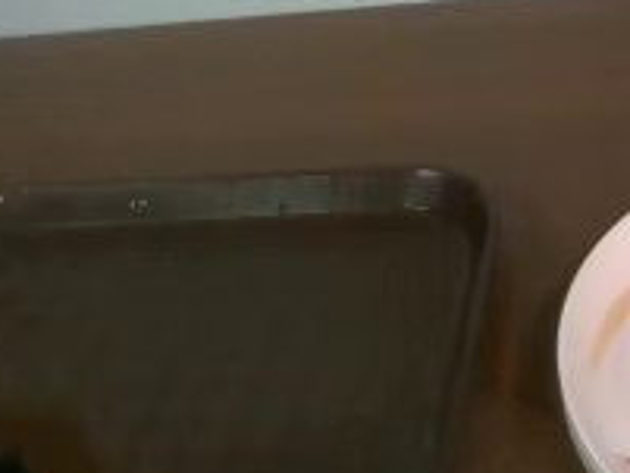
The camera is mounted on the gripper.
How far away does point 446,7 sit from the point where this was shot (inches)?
24.2 inches.
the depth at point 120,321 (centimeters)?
43.1 centimeters.
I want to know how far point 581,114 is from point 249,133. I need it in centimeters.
17.2 centimeters.
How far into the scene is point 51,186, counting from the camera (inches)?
19.8 inches.
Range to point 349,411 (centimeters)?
35.5 centimeters.
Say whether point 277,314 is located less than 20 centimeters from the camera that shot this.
No.
